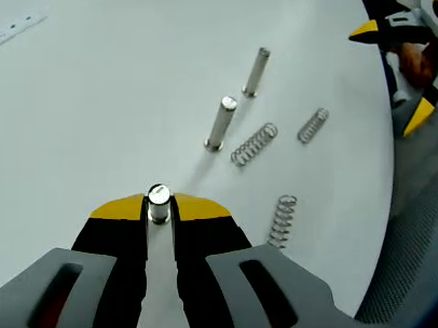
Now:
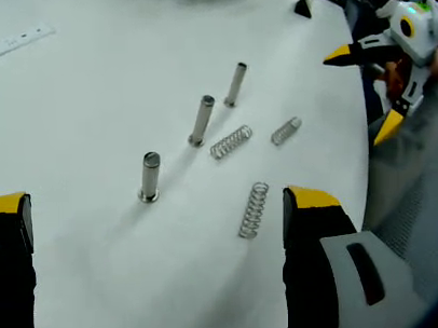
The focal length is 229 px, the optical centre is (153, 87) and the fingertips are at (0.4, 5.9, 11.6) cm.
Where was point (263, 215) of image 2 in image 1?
[290, 234]
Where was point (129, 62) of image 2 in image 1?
[130, 47]
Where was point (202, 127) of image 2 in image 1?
[221, 130]
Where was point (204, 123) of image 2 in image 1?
[223, 126]
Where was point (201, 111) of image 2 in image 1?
[220, 115]
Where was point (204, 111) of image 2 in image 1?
[224, 115]
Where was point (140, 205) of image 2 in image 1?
[153, 226]
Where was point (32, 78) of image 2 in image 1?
[25, 75]
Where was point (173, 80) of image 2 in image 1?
[181, 67]
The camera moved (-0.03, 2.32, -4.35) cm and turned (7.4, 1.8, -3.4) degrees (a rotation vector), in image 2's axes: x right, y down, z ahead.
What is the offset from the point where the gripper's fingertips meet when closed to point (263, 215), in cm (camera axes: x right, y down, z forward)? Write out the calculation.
Same point in image 1: (290, 234)
Lens distortion: too large to triangulate
Depth by eye ≈ 16.8 cm
Right of the camera ≈ 10.1 cm
Down from the camera ≈ 11.7 cm
Offset = (right, down, depth) − fingertips = (10.1, 11.7, 16.8) − (0.4, 5.9, 11.6) = (9.7, 5.8, 5.2) cm
Between the fingers? no
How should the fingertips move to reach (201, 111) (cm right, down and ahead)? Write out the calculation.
Same point in image 1: (220, 115)
Lens distortion: small
Corrected for the turn = (220, 115) rotated by (-7.4, -1.8, 3.4) degrees = (211, 149)
Parallax in y = 149 − 111 = 38 px
Pixels from centre = 149 − 87 = 62 px
Depth = (focal length × move down − pixels from centre × move ahead) / parallax = (229 × 2.32 − 62 × (-4.35)) / 38 = (531.28 − (-269.7)) / 38 = 800.98 / 38 = 21.1 cm
Right of the camera = (x − centre x) × depth / focal length = (201 − 153) × 21.1 / 229 = 4.4 cm
Down from the camera = (y − centre y) × depth / focal length = (111 − 87) × 21.1 / 229 = 2.2 cm
Offset = (right, down, depth) − fingertips = (4.4, 2.2, 21.1) − (0.4, 5.9, 11.6) = (4.0, -3.7, 9.5) cm
Between the fingers? no
